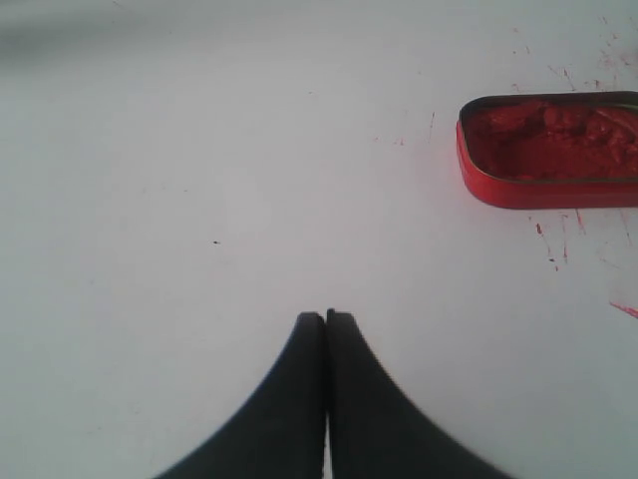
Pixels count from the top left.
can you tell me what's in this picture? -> a red, open container with red stuff inside sits on a pale surface with some red marks around it, and dark gripper fingers poke in from the bottom.
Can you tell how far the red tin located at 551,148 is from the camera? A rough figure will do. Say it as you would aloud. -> thirty-four centimetres
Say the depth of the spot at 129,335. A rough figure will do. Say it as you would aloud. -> twenty-seven centimetres
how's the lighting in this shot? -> it's soft and a bit dim, with a shadowy patch in the top left.
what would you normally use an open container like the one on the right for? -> holding or storing things
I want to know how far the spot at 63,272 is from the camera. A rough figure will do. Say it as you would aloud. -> thirty centimetres
